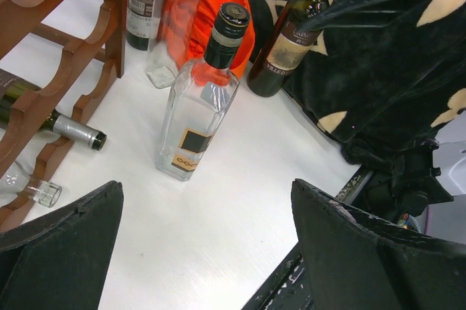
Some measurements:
(1) What lateral offset separates the black cap at (233, 16) from the gripper's fingertips in inches? Roughly is fine.
Solution: right by 1
(2) How far is the fingertip position from the wine bottle at (291, 41) in inches? Roughly is fine. Number only.
Solution: 16
(3) teleop check: sideways distance from claw to the wine rack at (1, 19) in inches? Roughly is fine.
Solution: left by 6
